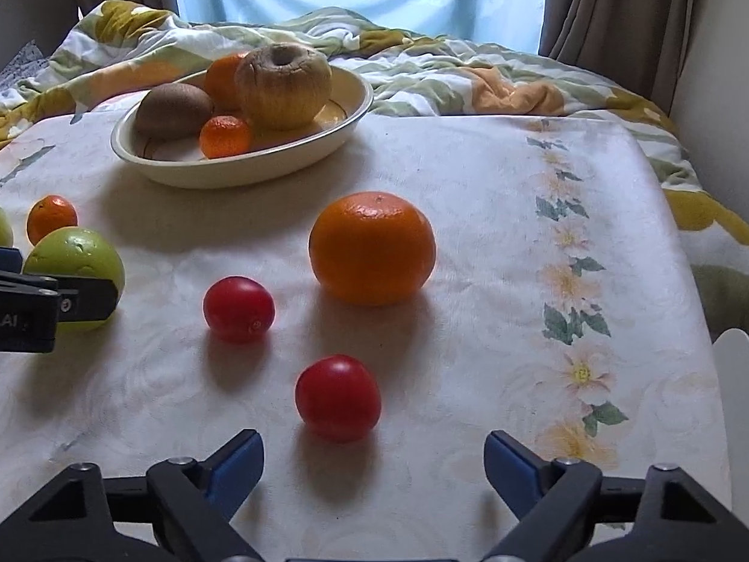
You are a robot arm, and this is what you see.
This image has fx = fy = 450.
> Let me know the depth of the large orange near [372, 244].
18.3 cm
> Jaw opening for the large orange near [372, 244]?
5.6 cm
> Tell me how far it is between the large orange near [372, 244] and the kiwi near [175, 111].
21.9 cm
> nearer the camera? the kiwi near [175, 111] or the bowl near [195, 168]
the bowl
